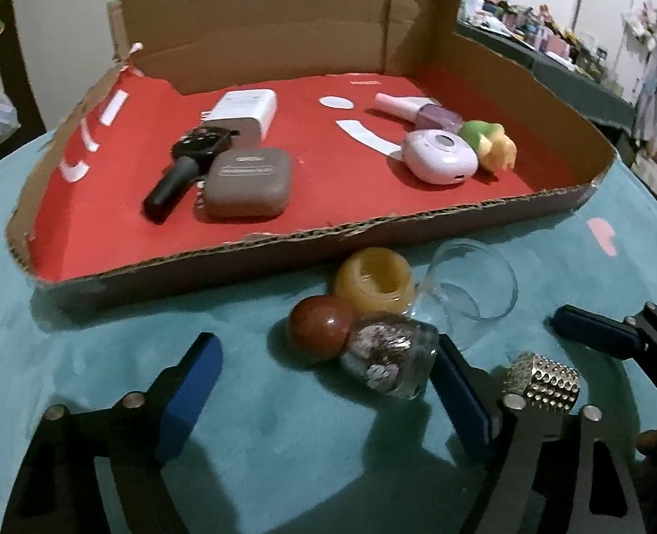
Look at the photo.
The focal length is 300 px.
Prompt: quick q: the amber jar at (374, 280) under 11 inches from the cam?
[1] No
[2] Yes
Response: [2] Yes

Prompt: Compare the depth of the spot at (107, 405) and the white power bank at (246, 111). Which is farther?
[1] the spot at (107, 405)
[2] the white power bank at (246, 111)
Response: [2] the white power bank at (246, 111)

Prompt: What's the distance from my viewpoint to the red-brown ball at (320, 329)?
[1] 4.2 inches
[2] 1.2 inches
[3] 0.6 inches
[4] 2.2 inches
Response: [1] 4.2 inches

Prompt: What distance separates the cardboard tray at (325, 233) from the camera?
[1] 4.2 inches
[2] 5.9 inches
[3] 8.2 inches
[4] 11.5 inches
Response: [1] 4.2 inches

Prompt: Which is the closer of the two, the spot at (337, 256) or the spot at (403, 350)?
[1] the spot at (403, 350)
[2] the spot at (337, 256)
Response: [1] the spot at (403, 350)

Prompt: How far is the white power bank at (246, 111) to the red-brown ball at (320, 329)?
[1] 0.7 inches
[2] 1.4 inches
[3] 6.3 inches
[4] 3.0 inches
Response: [3] 6.3 inches

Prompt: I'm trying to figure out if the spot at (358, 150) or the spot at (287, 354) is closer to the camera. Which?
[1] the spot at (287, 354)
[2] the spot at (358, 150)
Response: [1] the spot at (287, 354)

